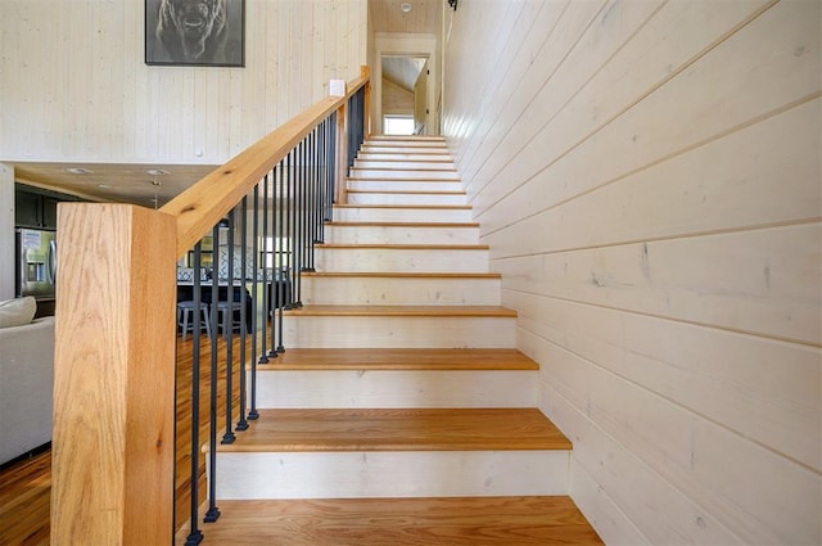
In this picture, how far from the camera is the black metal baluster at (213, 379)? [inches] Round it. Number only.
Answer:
53
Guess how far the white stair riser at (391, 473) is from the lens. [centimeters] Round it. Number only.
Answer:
138
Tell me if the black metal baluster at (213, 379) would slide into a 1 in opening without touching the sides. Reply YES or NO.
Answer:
YES
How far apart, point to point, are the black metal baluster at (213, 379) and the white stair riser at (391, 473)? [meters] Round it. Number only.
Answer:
0.64
